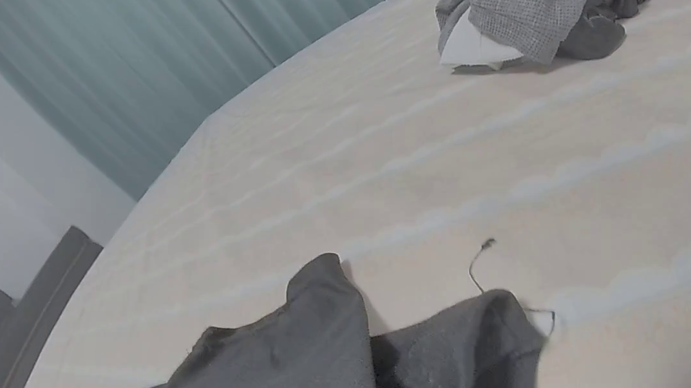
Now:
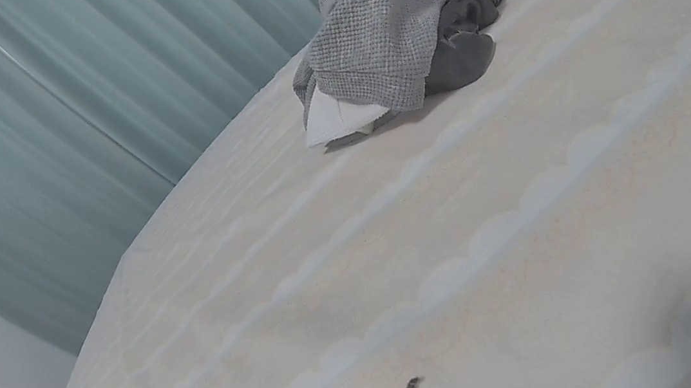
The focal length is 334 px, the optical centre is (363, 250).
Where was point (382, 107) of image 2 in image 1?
[517, 52]
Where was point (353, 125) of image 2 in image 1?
[486, 59]
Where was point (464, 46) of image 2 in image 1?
[600, 28]
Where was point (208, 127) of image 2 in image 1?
[322, 20]
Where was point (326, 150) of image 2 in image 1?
[454, 71]
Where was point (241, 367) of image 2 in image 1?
[340, 213]
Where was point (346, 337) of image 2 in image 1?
[442, 205]
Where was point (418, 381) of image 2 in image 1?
[493, 242]
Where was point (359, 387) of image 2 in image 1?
[445, 238]
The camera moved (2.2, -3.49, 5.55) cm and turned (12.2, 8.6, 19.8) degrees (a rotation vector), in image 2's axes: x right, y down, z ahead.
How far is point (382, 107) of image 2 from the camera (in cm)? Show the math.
Same point in image 1: (517, 52)
Lens distortion: too large to triangulate
Depth ≈ 21.7 cm
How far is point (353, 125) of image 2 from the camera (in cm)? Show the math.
Same point in image 1: (486, 59)
Lens distortion: too large to triangulate
Depth ≈ 23.9 cm
